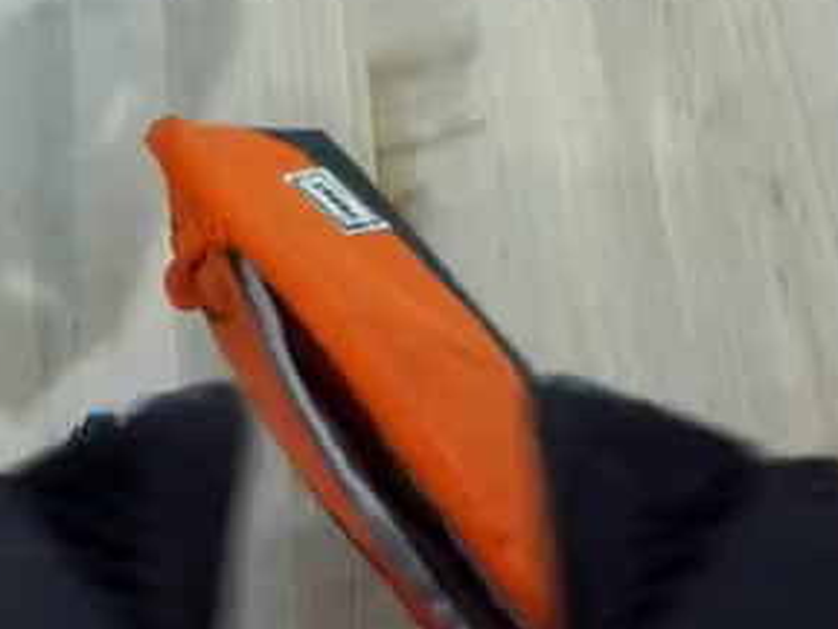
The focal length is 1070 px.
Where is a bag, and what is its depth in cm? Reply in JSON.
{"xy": [370, 371], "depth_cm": 30.9}
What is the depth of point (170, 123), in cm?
37.5
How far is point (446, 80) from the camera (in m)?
0.42
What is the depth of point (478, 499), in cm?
28.7
